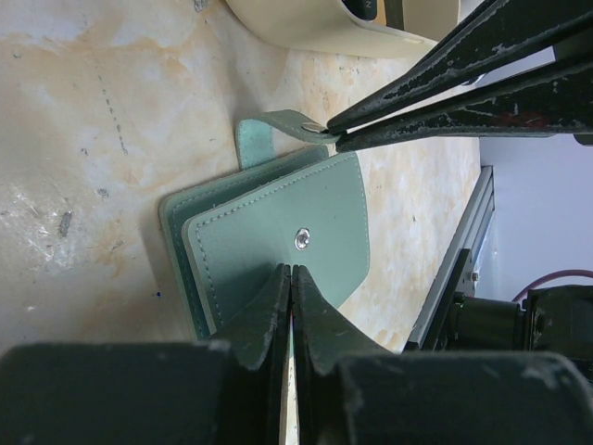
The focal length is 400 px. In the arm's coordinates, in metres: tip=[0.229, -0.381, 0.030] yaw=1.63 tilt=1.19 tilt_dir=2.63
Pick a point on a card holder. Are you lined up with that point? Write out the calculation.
Card holder: pixel (280, 222)
Spot straight below the gripper: (250, 271)
Offset right in the image ≈ -0.004 m
Offset up in the image ≈ 0.019 m
Image right, in the arm's axes = (cos(yaw), sin(yaw)) = (cos(1.63), sin(1.63)) = (-0.059, 0.998)
Image up, in the arm's axes = (-sin(yaw), cos(yaw)) = (-0.998, -0.059)
Move = offset right · image right + offset up · image up = -0.004 · (-0.059, 0.998) + 0.019 · (-0.998, -0.059) = (-0.019, -0.005) m
New position = tip + move = (0.229, -0.381) + (-0.019, -0.005) = (0.210, -0.386) m
Distance to move = √((-0.019)² + (-0.005)²) = 0.01965 m
Lined up (within 0.02 m)? 0.01965 < 0.02, so yes
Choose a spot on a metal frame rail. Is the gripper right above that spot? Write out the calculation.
Metal frame rail: pixel (451, 256)
Spot straight below the gripper: (250, 271)
Offset right in the image ≈ 0.333 m
Offset up in the image ≈ -0.007 m (as if seen from straight overhead; perspective puts the point's pixel above the landing spot)
Image right, in the arm's axes = (cos(yaw), sin(yaw)) = (cos(1.63), sin(1.63)) = (-0.059, 0.998)
Image up, in the arm's axes = (-sin(yaw), cos(yaw)) = (-0.998, -0.059)
Move = offset right · image right + offset up · image up = 0.333 · (-0.059, 0.998) + (-0.007) · (-0.998, -0.059) = (-0.013, 0.333) m
New position = tip + move = (0.229, -0.381) + (-0.013, 0.333) = (0.216, -0.048) m
Distance to move = √((-0.013)² + 0.333²) = 0.333 m
Lined up (within 0.02 m)? 0.333 ≥ 0.02, so no
